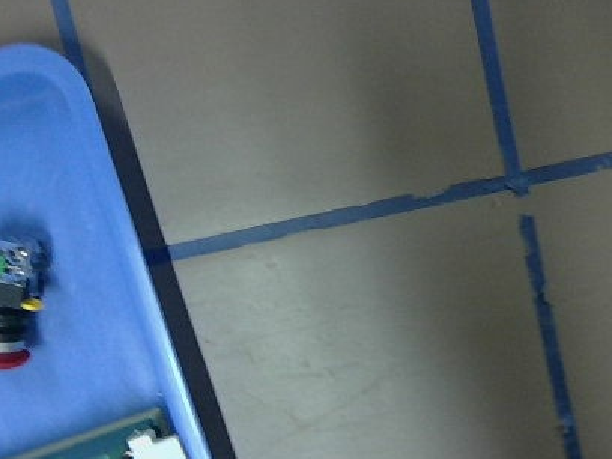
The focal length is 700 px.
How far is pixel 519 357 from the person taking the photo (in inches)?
16.92

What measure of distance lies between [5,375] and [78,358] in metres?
0.05

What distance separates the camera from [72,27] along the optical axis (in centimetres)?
41.7

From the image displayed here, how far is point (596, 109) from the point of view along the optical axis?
40.3 centimetres

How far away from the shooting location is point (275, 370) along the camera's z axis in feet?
1.45

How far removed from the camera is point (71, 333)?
1.459ft

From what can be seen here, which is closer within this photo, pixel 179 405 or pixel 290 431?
pixel 179 405

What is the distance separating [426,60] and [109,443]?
29.1 centimetres

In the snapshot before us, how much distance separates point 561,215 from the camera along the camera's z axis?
0.41 metres

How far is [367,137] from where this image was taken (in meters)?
0.41

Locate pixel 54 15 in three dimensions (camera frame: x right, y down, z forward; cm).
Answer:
(-14.7, -12.5, 41.7)

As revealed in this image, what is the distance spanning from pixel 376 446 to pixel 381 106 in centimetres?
21.5

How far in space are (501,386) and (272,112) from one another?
0.22 meters

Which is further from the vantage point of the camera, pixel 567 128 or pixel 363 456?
pixel 363 456

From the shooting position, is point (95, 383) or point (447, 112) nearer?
point (447, 112)

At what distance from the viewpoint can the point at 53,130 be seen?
426 mm

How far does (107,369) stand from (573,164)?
314mm

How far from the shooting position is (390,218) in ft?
1.38

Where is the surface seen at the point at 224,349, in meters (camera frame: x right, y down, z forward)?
(-0.051, 0.075, 0.442)

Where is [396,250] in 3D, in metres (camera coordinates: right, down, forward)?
(0.055, 0.013, 0.425)

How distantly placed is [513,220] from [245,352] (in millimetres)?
185
